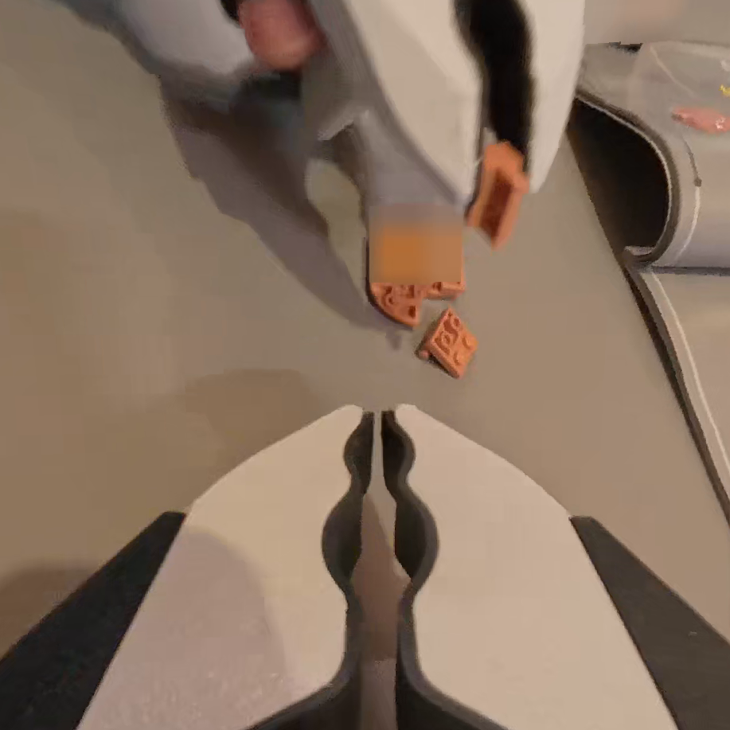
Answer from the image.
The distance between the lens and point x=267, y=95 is 262 millimetres.
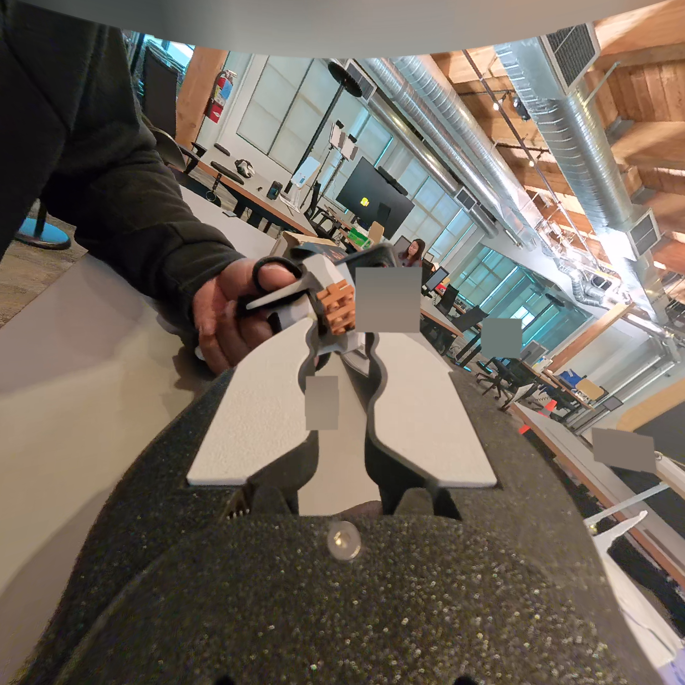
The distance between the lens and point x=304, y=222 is 2078 millimetres.
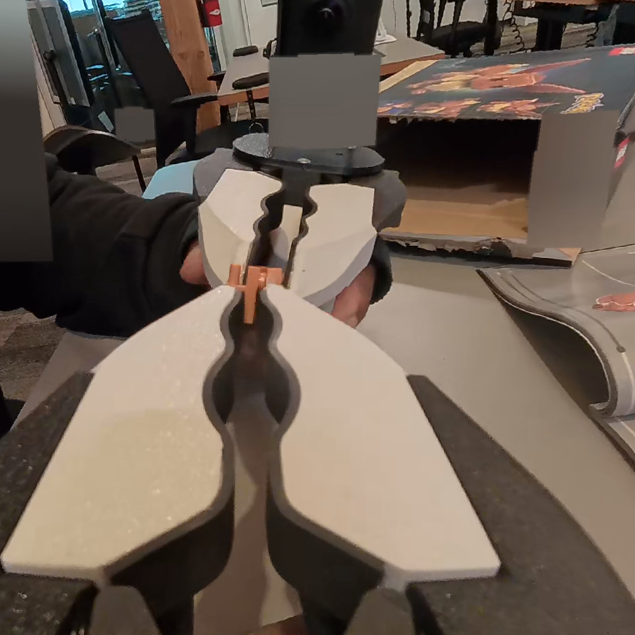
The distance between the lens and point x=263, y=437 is 268 millimetres.
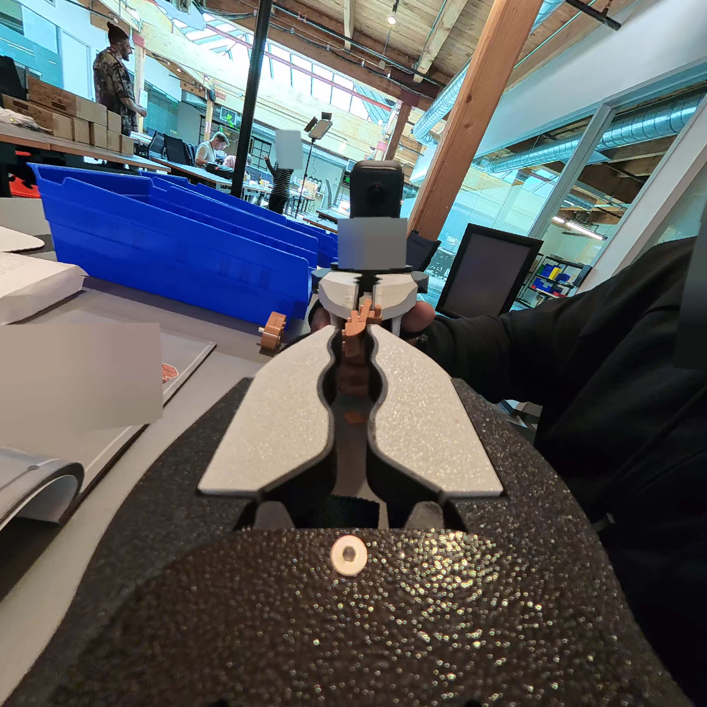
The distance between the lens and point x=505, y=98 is 4092 millimetres.
